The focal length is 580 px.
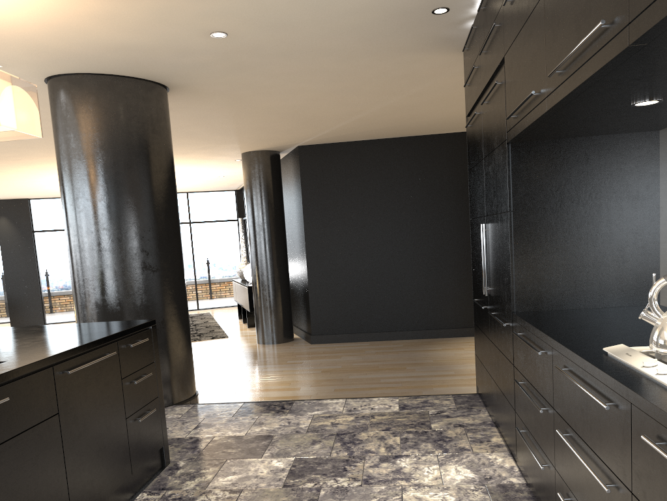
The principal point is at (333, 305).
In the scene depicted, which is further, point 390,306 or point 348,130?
point 390,306

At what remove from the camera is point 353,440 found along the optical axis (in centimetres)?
353

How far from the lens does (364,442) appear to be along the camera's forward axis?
3472mm

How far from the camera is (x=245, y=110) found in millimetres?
5562

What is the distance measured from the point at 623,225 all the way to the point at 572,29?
1.30 metres

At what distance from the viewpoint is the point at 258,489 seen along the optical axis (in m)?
2.91

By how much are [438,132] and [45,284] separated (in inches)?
370

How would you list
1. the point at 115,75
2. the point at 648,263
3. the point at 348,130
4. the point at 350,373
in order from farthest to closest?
the point at 348,130, the point at 350,373, the point at 115,75, the point at 648,263

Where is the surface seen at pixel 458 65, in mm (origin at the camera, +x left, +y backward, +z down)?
(-982, -4525, -1887)

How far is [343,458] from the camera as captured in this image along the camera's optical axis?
10.7 feet

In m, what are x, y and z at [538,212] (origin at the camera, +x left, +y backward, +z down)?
(-0.99, -2.77, -0.45)

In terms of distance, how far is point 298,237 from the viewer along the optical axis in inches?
327

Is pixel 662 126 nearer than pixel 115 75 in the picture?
Yes

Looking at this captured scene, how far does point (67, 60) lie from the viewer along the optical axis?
380cm

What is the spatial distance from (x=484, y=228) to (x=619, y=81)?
1.79 metres

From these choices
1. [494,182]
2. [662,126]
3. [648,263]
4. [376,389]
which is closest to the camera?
[662,126]

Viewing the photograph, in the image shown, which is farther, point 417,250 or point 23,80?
point 417,250

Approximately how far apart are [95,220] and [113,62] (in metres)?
1.09

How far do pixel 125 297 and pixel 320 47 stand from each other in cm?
228

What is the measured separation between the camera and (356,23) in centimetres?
349

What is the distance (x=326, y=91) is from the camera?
5032mm

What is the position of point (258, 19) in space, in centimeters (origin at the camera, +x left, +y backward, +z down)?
(43, -333, -165)

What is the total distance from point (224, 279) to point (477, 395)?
1010 centimetres
